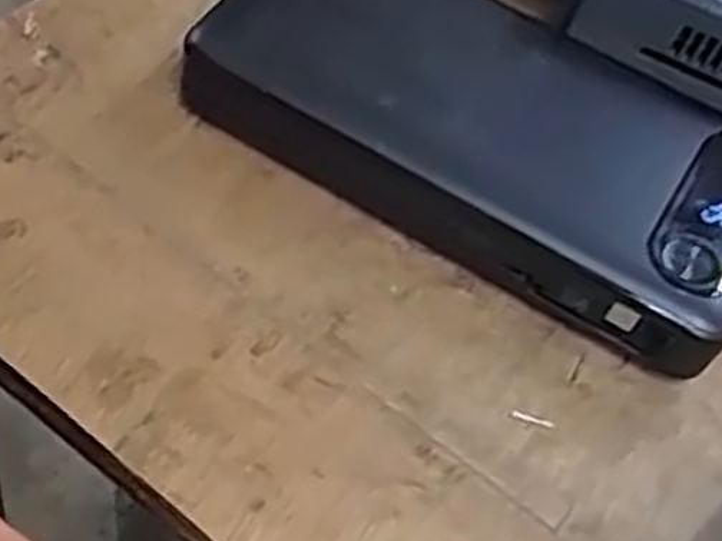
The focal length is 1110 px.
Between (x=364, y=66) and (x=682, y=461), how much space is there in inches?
4.85

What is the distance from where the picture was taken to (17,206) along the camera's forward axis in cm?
27.5

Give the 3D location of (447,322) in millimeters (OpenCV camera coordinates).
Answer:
(21, 13, 281)

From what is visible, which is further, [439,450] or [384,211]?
[384,211]

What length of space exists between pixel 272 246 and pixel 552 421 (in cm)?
8.0

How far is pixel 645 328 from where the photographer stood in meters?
0.269

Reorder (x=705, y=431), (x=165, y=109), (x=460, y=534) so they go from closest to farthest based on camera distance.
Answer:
(x=460, y=534)
(x=705, y=431)
(x=165, y=109)

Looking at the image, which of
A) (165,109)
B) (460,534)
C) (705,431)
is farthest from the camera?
(165,109)

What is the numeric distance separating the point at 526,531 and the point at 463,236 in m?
0.073

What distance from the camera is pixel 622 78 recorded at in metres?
0.306

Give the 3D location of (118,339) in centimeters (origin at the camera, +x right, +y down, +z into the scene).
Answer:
(-5.8, 1.6, 25.9)

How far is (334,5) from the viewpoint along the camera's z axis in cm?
30.0

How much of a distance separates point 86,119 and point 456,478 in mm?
137

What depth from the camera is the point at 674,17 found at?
297mm

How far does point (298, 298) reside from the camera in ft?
0.902

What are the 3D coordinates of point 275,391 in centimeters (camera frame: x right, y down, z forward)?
(-2.0, 2.8, 25.8)

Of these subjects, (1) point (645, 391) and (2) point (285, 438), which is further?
(1) point (645, 391)

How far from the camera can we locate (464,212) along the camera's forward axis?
0.273 metres

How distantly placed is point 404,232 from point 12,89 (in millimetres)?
113

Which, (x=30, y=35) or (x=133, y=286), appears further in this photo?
(x=30, y=35)

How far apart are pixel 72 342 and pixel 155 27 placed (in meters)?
0.106

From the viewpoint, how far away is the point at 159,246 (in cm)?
27.6

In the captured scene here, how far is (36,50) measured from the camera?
306mm
